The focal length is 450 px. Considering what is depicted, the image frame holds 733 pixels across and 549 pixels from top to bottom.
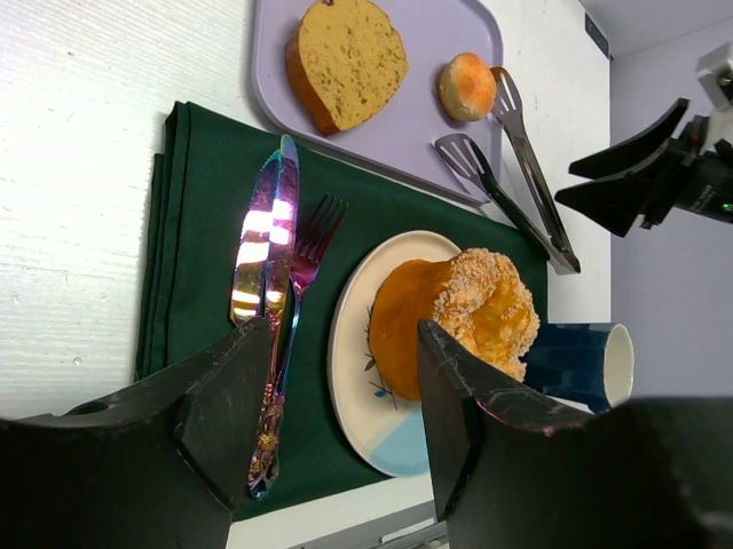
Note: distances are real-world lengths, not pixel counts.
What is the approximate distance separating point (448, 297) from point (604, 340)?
21.1 cm

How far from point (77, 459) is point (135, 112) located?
0.26 metres

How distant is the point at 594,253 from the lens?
716 mm

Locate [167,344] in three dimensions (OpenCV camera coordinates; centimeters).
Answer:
(-10.6, 3.7, 24.9)

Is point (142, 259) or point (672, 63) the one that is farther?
point (672, 63)

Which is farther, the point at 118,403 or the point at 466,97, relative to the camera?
the point at 466,97

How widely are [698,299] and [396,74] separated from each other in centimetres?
65.3

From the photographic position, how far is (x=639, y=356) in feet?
2.51

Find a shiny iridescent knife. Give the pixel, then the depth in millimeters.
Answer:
[262, 246], 293 millimeters

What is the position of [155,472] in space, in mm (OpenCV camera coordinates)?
(-30, 28, 65)

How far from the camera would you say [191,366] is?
0.10 meters

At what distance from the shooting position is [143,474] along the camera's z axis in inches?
2.44

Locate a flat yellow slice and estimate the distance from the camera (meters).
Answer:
[344,57], 0.329 meters

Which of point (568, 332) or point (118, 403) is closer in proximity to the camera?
point (118, 403)

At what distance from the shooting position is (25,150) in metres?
0.22

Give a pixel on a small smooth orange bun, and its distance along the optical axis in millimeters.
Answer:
(466,85), 425 millimeters

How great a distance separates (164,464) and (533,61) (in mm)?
667

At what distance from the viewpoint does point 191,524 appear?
81 mm

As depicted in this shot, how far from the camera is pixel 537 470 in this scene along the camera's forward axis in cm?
5.1

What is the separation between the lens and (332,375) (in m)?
0.32
